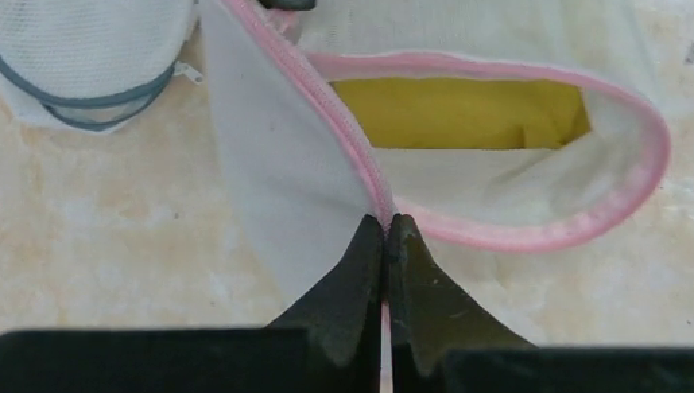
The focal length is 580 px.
Input: Pixel (x=615, y=389): more than 14mm from the lens or not?
[a] Yes
[b] No
Output: a
Input: So which is further, pixel (x=549, y=257) or pixel (x=22, y=16)?
[a] pixel (x=22, y=16)
[b] pixel (x=549, y=257)
Output: a
Input: Pixel (x=251, y=315) is it farther from camera than pixel (x=408, y=230)?
[a] Yes
[b] No
Output: a
Input: What's the distance to pixel (x=448, y=286) from the camera position?
[a] 393mm
[b] 197mm
[c] 98mm
[d] 49mm
Output: c
Input: distance pixel (x=448, y=286) and pixel (x=22, y=16)
[a] 406mm
[b] 129mm
[c] 229mm
[d] 73mm
Output: a
Input: what's the real distance pixel (x=615, y=389) to pixel (x=251, y=315)
[a] 376mm
[b] 243mm
Output: a
Input: More than 730mm between the camera and pixel (x=62, y=82)?
[a] No
[b] Yes
Output: a
Input: Straight-line distance, pixel (x=408, y=230) to pixel (x=549, y=257)?
[a] 224mm
[b] 373mm
Output: a
